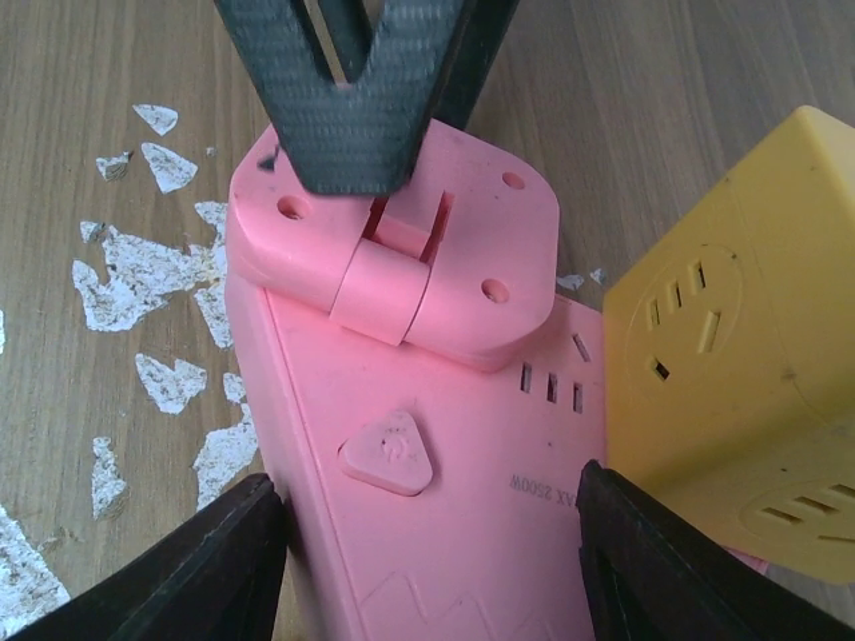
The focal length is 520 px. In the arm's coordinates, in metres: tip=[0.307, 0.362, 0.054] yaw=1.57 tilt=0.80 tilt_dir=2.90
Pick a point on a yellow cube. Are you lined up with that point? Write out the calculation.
Yellow cube: at (731, 321)
Spot straight below the gripper: (432, 502)
Gap right in the picture ≈ 0.045 m
Gap up in the picture ≈ 0.029 m
Picture right, in the arm's axes = (cos(yaw), sin(yaw)) = (cos(1.57), sin(1.57)) = (0.001, 1.000)
Picture up, in the arm's axes = (-sin(yaw), cos(yaw)) = (-1.000, 0.001)
Move = gap right × picture right + gap up × picture up = 0.045 × (0.001, 1.000) + 0.029 × (-1.000, 0.001) = (-0.029, 0.045) m
New position = tip + move = (0.307, 0.362) + (-0.029, 0.045) = (0.278, 0.407) m
Length of the move = √((-0.029)² + 0.045²) = 0.054 m
Lined up (within 0.02 m)? 0.054 ≥ 0.02, so no
